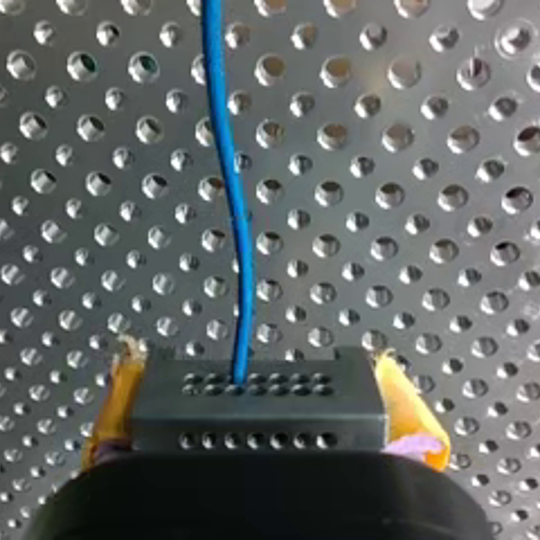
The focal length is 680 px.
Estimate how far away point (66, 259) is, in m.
0.256
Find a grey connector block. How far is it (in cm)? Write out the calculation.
Pixel: (307, 408)
Edge pixels: (138, 401), (381, 398)
Size in the image = sqrt((381 - 138)**2 + (401 - 398)**2) = 243 px
True size ~ 4.3 cm
Depth = focal length * true size / size in the image = 680 * 4.3 / 243 = 12.0 cm
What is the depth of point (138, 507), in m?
0.083
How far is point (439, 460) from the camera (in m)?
0.127
